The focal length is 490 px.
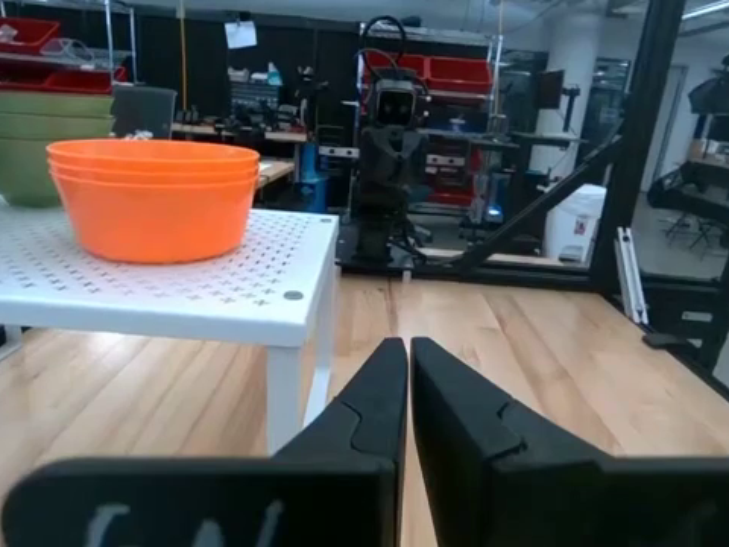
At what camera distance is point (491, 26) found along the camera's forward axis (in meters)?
4.060

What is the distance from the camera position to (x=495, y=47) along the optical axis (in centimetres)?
388.3

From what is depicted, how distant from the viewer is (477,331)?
1.997ft

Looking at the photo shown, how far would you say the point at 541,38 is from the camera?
3.996 metres

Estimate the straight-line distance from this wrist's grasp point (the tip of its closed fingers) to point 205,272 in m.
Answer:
0.197

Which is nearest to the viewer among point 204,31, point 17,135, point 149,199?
point 149,199

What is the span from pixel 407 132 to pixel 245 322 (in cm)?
41.1

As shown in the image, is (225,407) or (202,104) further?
(202,104)

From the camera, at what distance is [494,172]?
4105 mm

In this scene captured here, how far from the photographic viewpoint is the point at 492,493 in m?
0.059

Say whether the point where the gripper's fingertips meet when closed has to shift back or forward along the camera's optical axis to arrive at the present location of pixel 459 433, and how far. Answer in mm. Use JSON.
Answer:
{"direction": "back", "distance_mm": 39}

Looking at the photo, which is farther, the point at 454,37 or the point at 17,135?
the point at 454,37

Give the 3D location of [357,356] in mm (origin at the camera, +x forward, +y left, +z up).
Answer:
(522, 7, -88)

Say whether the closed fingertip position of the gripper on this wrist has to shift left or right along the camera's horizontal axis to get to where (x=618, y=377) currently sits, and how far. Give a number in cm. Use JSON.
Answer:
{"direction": "right", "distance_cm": 26.1}

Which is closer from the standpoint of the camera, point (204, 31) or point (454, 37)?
point (454, 37)

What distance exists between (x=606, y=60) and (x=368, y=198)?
3963 mm

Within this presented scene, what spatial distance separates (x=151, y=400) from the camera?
0.416 metres

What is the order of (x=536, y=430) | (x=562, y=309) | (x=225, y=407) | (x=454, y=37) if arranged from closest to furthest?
(x=536, y=430) < (x=225, y=407) < (x=562, y=309) < (x=454, y=37)

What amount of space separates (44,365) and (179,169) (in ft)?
1.018

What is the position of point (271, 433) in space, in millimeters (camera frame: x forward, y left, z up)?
(244, 47, -80)

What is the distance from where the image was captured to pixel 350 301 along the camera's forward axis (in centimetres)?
66.9

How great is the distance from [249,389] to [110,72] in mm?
4820

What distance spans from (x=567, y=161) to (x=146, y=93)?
296.4cm

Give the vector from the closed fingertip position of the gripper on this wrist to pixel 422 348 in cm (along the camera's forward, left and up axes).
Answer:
(-1.1, -0.1, 0.5)

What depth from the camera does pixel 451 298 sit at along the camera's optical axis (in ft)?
2.319

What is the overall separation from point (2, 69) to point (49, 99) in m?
5.119

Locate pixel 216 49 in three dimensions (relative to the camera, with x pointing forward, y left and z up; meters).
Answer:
(4.412, 1.330, 2.009)
